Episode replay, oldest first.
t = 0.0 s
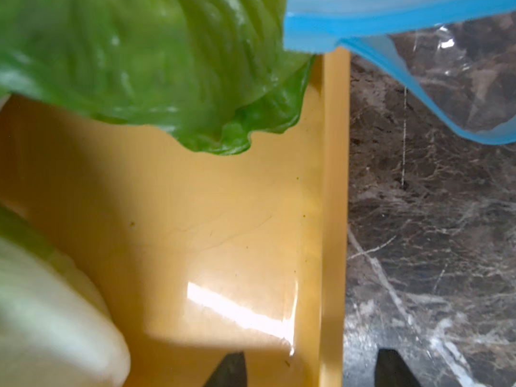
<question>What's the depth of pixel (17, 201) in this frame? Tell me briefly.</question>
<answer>It's roughly 22.4 cm from the lens.</answer>
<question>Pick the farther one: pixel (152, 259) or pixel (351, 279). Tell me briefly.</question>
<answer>It's pixel (152, 259).</answer>
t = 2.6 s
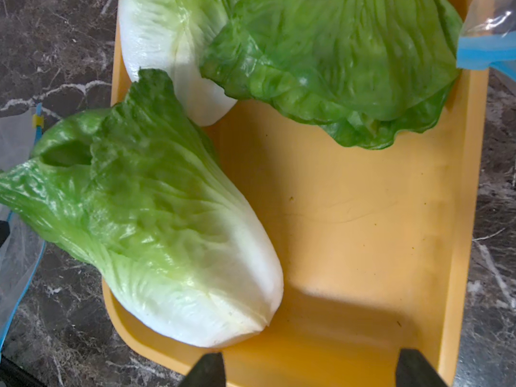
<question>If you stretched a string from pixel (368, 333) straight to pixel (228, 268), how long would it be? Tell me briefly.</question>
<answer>~11.1 cm</answer>
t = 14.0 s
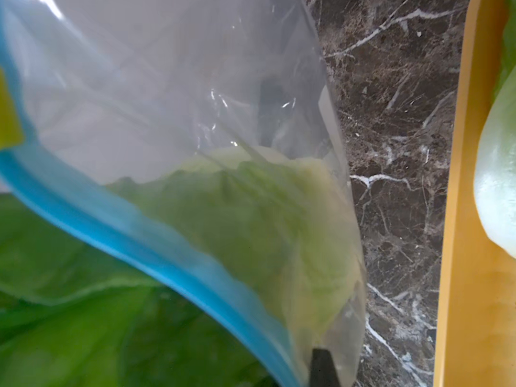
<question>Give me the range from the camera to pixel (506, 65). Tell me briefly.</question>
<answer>Its depth is about 17.0 cm.</answer>
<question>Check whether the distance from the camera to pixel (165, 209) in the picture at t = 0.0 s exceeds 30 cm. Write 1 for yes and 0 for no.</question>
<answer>0</answer>
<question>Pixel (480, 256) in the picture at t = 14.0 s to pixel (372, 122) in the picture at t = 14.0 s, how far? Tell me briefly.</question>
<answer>Around 19.4 cm.</answer>
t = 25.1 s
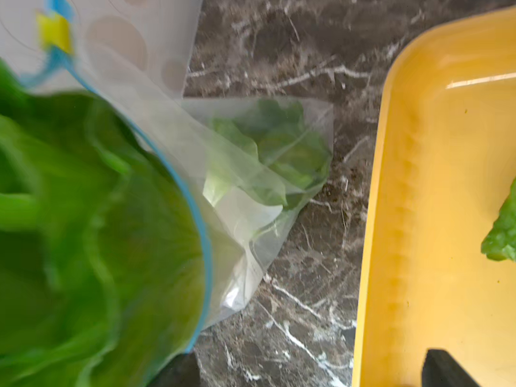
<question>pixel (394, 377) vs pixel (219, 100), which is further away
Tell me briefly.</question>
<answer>Pixel (219, 100).</answer>
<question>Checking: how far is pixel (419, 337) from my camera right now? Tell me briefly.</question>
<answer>Its depth is about 29.0 cm.</answer>
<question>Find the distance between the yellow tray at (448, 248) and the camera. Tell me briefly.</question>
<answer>That's 27.9 cm.</answer>
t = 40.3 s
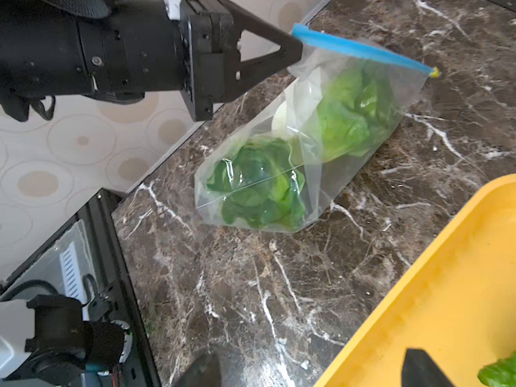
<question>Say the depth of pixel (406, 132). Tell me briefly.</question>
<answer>Somewhere near 42.3 cm.</answer>
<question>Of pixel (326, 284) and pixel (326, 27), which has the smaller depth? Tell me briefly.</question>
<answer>Going with pixel (326, 284).</answer>
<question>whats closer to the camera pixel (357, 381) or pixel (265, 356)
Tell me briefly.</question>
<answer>Closer: pixel (357, 381)</answer>
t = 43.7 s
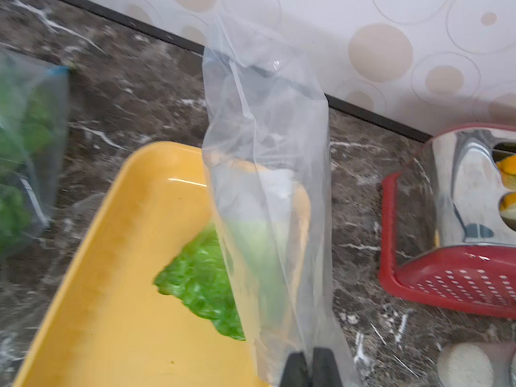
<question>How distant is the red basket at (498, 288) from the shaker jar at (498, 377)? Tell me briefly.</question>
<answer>Roughly 8.6 cm.</answer>
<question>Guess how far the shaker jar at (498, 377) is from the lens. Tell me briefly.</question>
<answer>The shaker jar at (498, 377) sits about 29.9 cm away.</answer>
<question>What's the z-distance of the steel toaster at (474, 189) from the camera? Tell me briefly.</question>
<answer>I'd say 31.0 cm.</answer>
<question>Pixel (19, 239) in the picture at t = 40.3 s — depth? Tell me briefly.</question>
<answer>It's 72.5 cm away.</answer>
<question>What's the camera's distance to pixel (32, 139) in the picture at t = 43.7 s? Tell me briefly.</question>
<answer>Approximately 45.1 cm.</answer>
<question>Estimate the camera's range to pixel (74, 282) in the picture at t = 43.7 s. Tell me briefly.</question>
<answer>Estimated at 39.5 cm.</answer>
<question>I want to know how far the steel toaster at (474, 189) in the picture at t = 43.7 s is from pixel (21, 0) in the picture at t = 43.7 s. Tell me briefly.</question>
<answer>It comes to 79.1 cm.</answer>
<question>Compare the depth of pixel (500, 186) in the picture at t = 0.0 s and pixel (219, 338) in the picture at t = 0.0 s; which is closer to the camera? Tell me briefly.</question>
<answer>Pixel (500, 186) in the picture at t = 0.0 s is closer.</answer>
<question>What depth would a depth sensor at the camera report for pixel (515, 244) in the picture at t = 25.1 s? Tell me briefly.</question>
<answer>That's 18.5 cm.</answer>
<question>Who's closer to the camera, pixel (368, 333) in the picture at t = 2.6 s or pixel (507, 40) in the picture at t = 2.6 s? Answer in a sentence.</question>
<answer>Pretty sure it's pixel (507, 40) in the picture at t = 2.6 s.</answer>
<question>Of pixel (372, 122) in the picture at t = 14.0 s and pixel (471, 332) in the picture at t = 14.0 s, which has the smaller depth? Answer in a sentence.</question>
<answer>That would be pixel (471, 332) in the picture at t = 14.0 s.</answer>
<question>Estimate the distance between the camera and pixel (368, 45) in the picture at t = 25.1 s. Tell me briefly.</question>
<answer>Approximately 37.2 cm.</answer>
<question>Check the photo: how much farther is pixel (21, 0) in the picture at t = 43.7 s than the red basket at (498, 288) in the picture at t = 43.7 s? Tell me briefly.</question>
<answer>That's about 31.6 cm.</answer>
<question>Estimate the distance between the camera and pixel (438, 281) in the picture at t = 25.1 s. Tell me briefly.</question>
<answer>That's 28.3 cm.</answer>
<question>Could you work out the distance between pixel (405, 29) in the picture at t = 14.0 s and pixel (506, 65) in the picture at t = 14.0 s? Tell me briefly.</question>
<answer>Close to 17.7 cm.</answer>
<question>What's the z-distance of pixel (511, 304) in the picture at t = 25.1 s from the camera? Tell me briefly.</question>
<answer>About 24.2 cm.</answer>
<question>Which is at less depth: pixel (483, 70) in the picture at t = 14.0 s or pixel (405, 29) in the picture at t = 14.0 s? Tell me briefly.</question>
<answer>I'd say pixel (483, 70) in the picture at t = 14.0 s.</answer>
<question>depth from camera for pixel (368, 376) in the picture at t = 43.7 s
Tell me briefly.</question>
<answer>I'd say 41.0 cm.</answer>
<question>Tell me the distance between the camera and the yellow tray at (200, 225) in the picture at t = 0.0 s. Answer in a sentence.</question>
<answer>The yellow tray at (200, 225) in the picture at t = 0.0 s sits about 19.1 cm away.</answer>
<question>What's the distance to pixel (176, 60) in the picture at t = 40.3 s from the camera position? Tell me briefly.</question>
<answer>Approximately 22.4 cm.</answer>
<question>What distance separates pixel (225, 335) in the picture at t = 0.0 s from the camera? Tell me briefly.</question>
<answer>Somewhere near 19.5 cm.</answer>
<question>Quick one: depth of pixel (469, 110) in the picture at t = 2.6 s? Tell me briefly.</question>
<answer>Maybe 13.6 cm.</answer>
